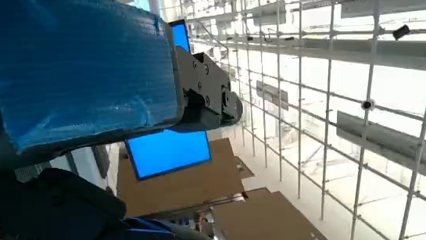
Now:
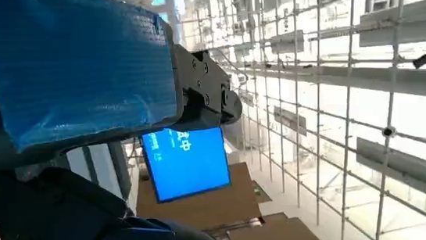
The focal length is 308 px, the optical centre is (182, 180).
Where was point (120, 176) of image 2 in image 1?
[98, 154]
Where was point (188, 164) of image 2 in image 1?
[167, 140]
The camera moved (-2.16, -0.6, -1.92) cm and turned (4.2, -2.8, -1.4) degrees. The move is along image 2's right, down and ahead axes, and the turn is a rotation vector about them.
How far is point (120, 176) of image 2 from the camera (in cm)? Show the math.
Match in image 1: (98, 154)
Lens distortion: small
Corrected for the turn = (98, 154) rotated by (-4.2, 2.8, 1.4) degrees = (115, 175)
Parallax in x = 115 - 120 = -5 px, too small to triangulate
Estimated depth ~ 122.2 cm
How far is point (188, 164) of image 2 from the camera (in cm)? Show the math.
Match in image 1: (167, 140)
Lens distortion: small
Corrected for the turn = (167, 140) rotated by (-4.2, 2.8, 1.4) degrees = (183, 163)
Parallax in x = 183 - 188 = -5 px, too small to triangulate
Estimated depth ~ 131.1 cm
